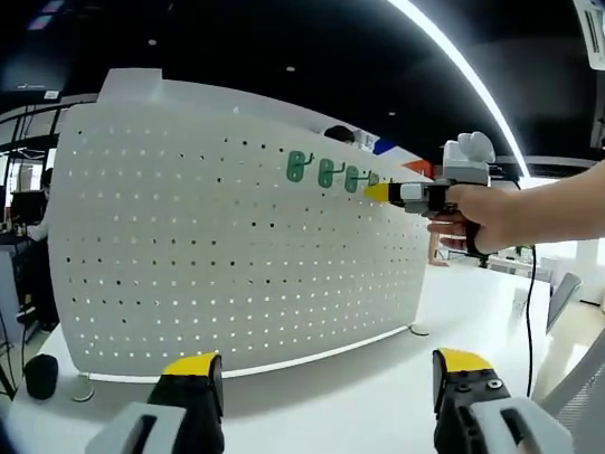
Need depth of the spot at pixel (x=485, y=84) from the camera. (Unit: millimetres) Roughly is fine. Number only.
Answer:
1630
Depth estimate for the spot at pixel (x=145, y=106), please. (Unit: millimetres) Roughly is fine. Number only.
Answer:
218
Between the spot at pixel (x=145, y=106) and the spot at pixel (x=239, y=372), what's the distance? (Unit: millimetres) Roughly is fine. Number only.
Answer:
393
